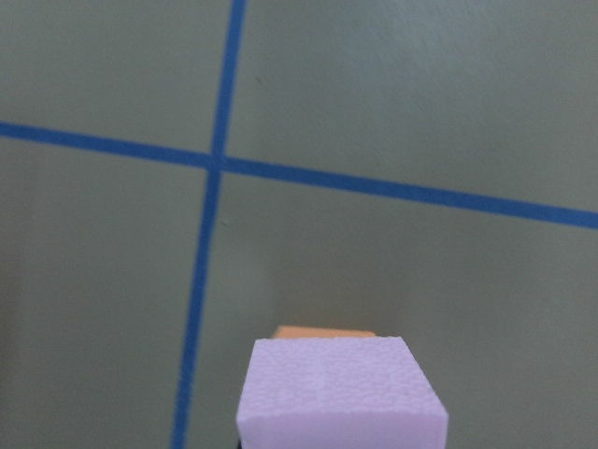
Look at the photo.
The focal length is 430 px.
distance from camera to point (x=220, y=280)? about 32.5 cm
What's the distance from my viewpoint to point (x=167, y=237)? about 32.7 cm
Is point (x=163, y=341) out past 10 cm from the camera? yep
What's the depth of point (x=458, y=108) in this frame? about 31.2 cm
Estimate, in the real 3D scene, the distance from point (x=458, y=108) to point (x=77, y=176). about 28.7 cm
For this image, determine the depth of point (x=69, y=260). about 32.3 cm
